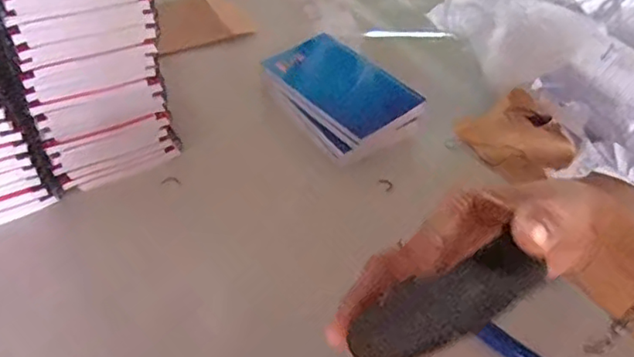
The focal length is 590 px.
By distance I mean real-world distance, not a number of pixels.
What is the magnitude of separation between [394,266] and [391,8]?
40.5 cm

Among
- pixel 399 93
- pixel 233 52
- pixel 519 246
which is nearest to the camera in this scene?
pixel 519 246

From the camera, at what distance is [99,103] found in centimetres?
41.9

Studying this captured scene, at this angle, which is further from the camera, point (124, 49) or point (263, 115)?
point (263, 115)

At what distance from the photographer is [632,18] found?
0.537 m

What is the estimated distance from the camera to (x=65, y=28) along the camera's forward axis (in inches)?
14.65

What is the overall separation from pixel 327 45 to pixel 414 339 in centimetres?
33.7

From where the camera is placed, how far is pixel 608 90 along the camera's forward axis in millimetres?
424

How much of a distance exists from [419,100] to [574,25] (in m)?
0.131

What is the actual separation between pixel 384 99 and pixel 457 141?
7.1 centimetres

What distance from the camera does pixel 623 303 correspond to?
337 mm

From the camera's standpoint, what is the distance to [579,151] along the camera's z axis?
0.445 m

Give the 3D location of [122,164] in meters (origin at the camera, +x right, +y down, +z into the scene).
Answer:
(-0.152, -0.011, 0.464)

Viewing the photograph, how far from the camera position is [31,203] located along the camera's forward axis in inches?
16.87

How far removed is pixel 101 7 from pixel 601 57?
1.117 ft

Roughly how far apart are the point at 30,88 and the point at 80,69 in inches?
1.30

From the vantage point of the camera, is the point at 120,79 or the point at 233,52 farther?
the point at 233,52

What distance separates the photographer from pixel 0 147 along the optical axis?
0.389m

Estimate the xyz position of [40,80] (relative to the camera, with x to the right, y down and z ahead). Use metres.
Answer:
(-0.180, -0.064, 0.386)

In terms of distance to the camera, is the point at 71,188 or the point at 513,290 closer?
the point at 513,290

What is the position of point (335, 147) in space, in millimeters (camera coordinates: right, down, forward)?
(15, -25, 480)

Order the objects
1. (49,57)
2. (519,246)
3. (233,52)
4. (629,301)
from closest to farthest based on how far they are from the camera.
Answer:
(519,246), (629,301), (49,57), (233,52)

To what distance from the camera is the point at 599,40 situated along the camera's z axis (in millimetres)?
421
